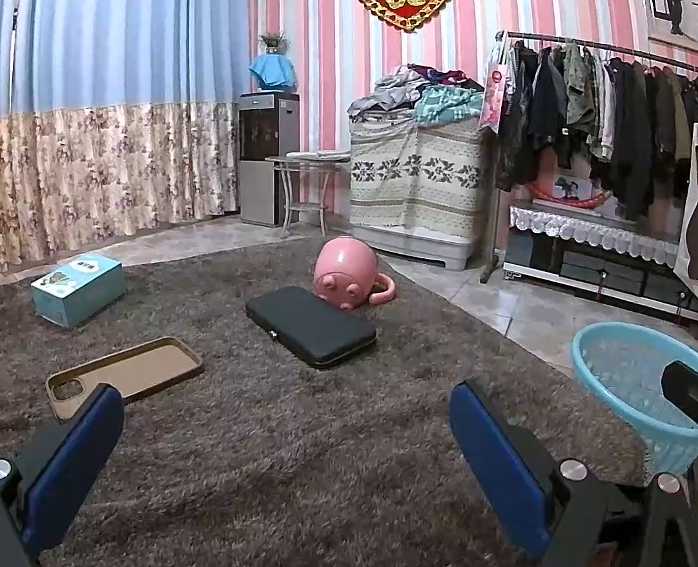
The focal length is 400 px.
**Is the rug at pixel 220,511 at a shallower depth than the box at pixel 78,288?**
yes

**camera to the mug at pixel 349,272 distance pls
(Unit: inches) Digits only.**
18.7

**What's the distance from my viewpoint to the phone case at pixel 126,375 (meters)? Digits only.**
0.325

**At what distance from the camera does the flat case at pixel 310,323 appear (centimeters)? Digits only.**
42.2

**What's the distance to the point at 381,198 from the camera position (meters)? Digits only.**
2.278

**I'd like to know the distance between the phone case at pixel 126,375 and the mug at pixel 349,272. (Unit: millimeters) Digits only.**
274

